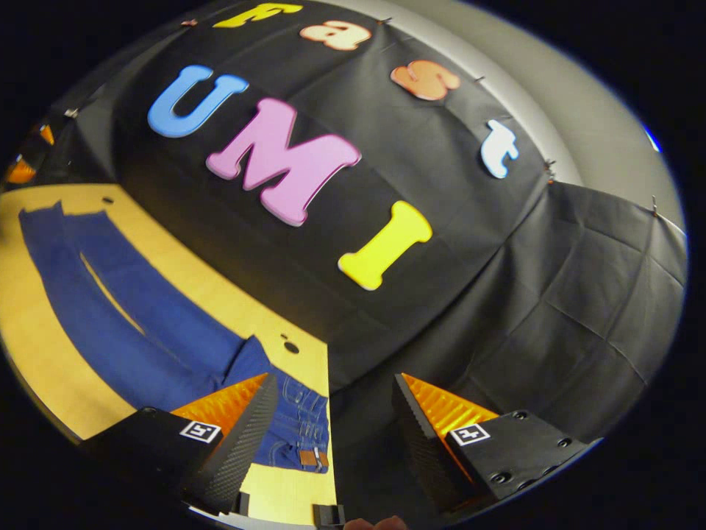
* **depth to pixel (398,213):** 24.8 inches
* **depth to pixel (382,381):** 28.3 inches
* **depth to pixel (472,411):** 3.0 inches
* **depth to pixel (254,188):** 22.2 inches
* **depth to pixel (471,246):** 28.4 inches
* **depth to pixel (234,305):** 23.9 inches
